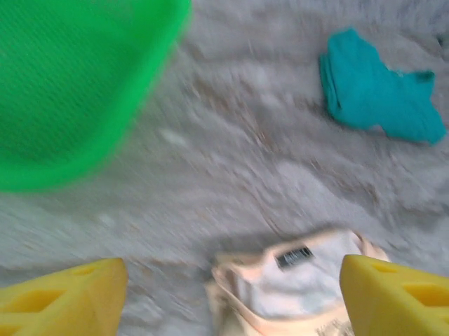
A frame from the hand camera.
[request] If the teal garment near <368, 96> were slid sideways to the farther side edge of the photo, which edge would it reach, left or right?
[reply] Left.
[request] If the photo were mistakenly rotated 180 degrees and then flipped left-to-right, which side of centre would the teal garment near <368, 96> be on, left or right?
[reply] Right.
